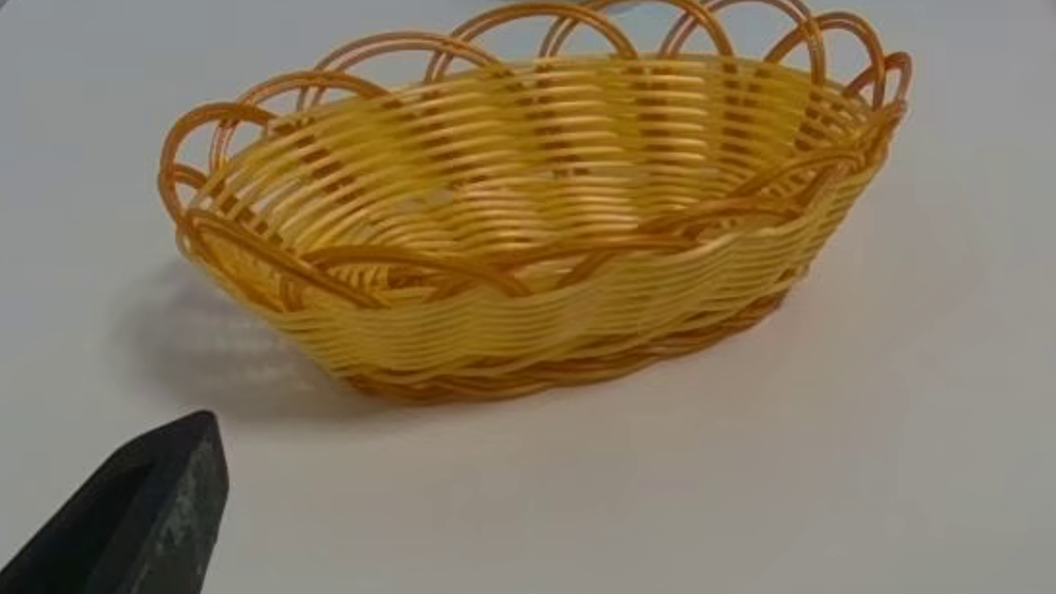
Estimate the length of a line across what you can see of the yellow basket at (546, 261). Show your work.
True size: about 16.8 cm
Edge pixels: (209, 271), (904, 112)
Size in pixels = sqrt((904 - 209)^2 + (271 - 112)^2) = 713 px
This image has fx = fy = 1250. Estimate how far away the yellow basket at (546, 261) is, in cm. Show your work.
Distance from the camera = focal length * true size / size in pixels = 1250 * 16.8 / 713 = 29.5 cm
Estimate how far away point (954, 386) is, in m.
0.294
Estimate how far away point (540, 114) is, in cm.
34.7
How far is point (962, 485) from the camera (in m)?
0.268
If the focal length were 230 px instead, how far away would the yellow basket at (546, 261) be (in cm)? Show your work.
Distance from the camera = focal length * true size / size in pixels = 230 * 16.8 / 713 = 5.4 cm
